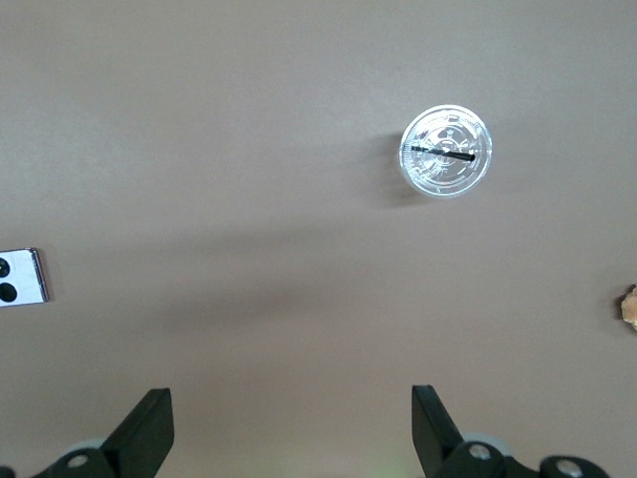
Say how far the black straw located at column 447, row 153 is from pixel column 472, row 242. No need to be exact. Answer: 0.21 m.
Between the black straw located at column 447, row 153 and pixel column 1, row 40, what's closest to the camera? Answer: The black straw located at column 447, row 153.
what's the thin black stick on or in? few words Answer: the clear round item
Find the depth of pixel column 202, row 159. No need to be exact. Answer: 0.59 m.
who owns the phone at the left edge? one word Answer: Unknown
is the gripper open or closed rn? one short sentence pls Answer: The gripper is open.
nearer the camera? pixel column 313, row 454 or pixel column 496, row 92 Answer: Pixel column 496, row 92.
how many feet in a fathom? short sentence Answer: There are 6 feet in a fathom.
